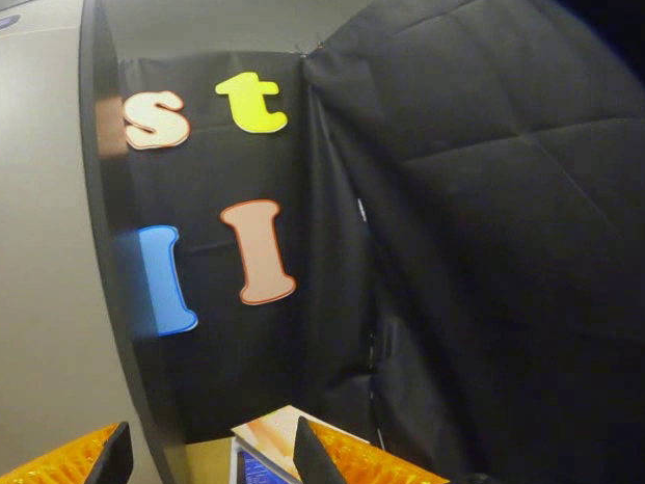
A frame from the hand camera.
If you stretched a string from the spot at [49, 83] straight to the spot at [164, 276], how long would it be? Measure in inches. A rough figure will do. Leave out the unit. 21
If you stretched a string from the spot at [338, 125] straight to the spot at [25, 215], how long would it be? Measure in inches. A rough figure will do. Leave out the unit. 35
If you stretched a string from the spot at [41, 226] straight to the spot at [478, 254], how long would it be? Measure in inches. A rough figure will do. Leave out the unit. 28
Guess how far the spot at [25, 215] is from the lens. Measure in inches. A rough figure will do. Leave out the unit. 8
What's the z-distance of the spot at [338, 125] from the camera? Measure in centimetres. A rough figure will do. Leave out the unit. 96
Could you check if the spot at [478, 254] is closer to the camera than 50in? yes
